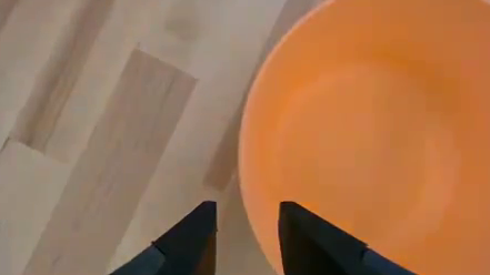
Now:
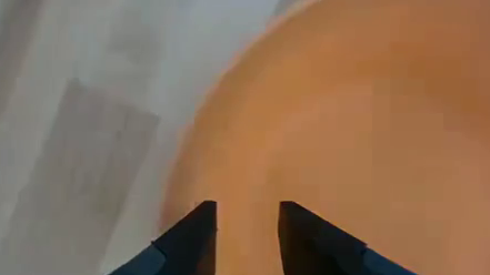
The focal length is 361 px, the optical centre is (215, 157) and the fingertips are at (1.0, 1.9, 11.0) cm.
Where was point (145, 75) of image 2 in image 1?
[188, 48]
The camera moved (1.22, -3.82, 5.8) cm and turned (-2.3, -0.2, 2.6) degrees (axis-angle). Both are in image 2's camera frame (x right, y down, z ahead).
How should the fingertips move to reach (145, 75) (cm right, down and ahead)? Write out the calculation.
In image 1: (188, 48)
Lens distortion: small
With the camera's turn undone = (188, 48) rotated by (2.3, 0.2, -2.6) degrees = (184, 33)
Shift in y = 33 − 75 = -42 px
Pixels from centre = 33 − 157 = -124 px
Depth = (focal length × move down − pixels from centre × move ahead) ÷ shift = (361 × (-3.82) − (-124) × 5.8) ÷ (-42) = (-1379.02 − (-719.2)) ÷ (-42) = -659.82 ÷ (-42) = 15.7 cm
Right of the camera = (x − centre x) × depth ÷ focal length = (145 − 215) × 15.7 ÷ 361 = -3.0 cm
Down from the camera = (y − centre y) × depth ÷ focal length = (75 − 157) × 15.7 ÷ 361 = -3.6 cm
Offset = (right, down, depth) − fingertips = (-3.0, -3.6, 15.7) − (1.0, 1.9, 11.0) = (-4.0, -5.5, 4.7) cm
Is that point where the fingertips would close? no
